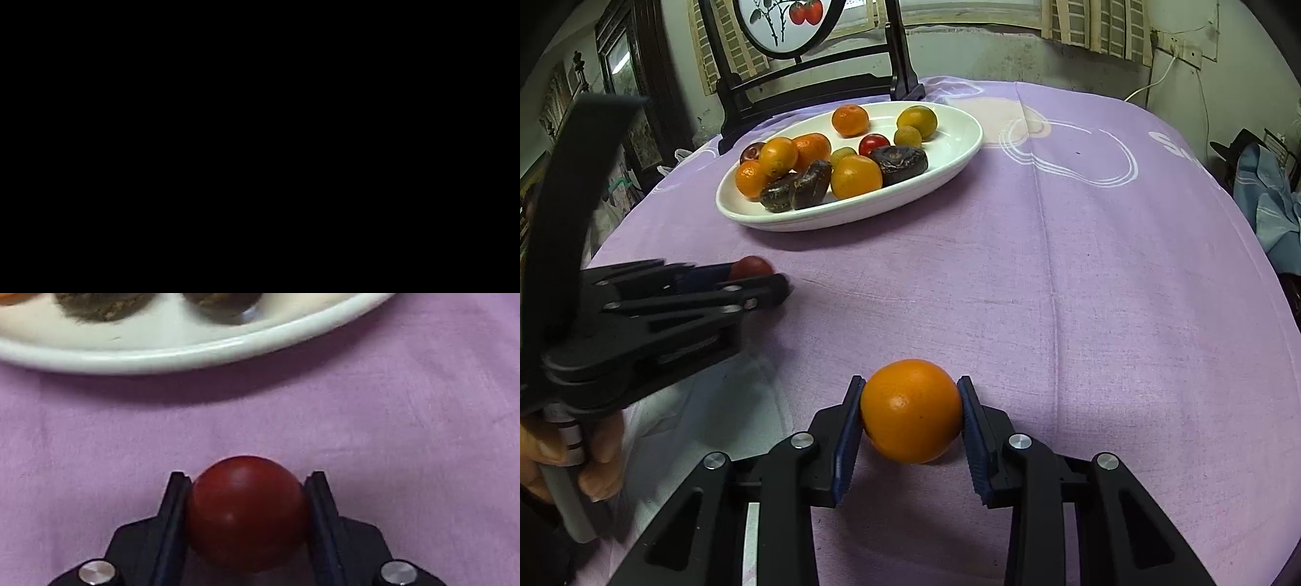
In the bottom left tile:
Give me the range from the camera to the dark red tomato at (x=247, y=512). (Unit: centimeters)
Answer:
9.9cm
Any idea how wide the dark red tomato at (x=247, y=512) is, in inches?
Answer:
1.1in
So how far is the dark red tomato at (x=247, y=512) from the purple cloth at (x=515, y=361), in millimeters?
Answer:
129mm
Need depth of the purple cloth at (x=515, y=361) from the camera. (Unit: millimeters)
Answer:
162mm
